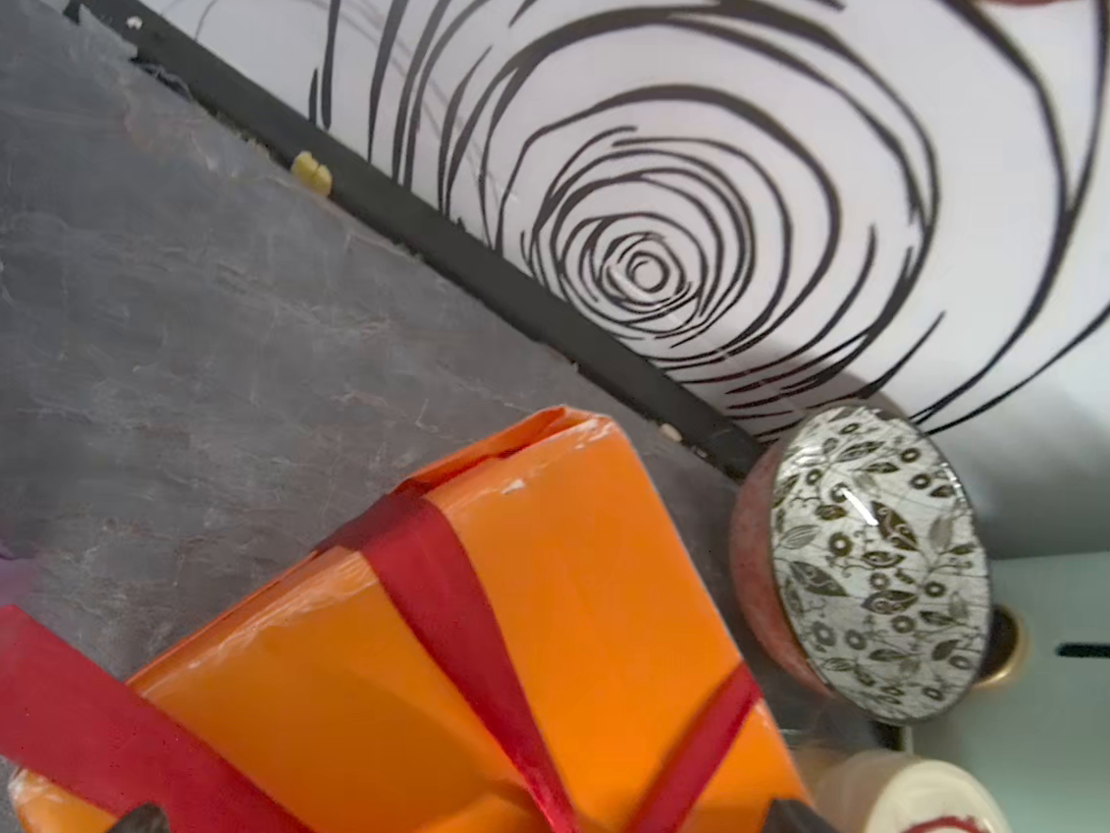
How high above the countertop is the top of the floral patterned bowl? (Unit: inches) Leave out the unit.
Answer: 2.2
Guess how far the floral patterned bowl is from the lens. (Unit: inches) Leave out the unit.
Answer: 11.9
